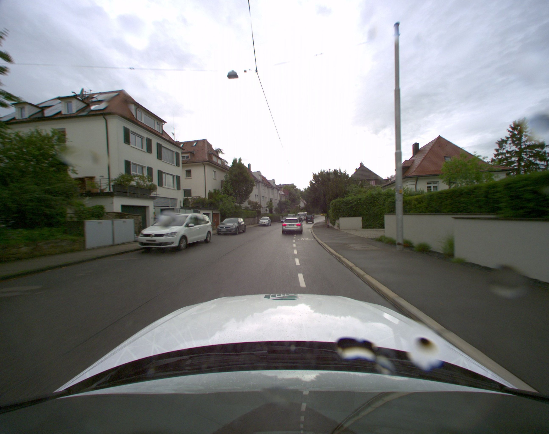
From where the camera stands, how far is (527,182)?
456 cm

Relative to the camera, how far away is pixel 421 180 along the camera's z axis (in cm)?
2365

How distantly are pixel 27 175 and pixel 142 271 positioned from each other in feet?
30.9

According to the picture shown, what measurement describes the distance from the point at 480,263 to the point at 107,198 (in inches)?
744

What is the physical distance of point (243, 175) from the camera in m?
34.3

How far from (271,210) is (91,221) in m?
45.5

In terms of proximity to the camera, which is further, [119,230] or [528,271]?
[119,230]

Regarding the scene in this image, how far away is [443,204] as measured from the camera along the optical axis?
297 inches

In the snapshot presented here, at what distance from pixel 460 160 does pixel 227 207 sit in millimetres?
26603

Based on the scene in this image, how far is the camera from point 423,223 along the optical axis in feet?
26.7

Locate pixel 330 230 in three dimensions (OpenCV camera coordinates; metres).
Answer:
(4.79, 1.38, 18.94)

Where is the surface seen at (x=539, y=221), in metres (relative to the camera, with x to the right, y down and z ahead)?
(5.18, 0.11, 4.08)

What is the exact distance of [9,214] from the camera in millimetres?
7535

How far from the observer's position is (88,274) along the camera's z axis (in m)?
5.24

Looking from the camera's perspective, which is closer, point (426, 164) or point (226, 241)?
point (226, 241)

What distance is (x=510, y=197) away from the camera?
4.96 m

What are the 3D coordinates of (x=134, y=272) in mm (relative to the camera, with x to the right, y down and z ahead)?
(-3804, 1475, 5436)

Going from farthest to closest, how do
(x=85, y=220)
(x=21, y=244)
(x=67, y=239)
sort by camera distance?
(x=85, y=220) > (x=67, y=239) > (x=21, y=244)

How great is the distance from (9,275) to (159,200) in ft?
61.8

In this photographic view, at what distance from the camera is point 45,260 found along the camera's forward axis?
6.28 metres

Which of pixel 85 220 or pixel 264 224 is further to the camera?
pixel 264 224

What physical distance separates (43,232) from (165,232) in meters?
4.20

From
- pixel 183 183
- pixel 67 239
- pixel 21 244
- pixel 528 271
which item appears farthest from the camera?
pixel 183 183
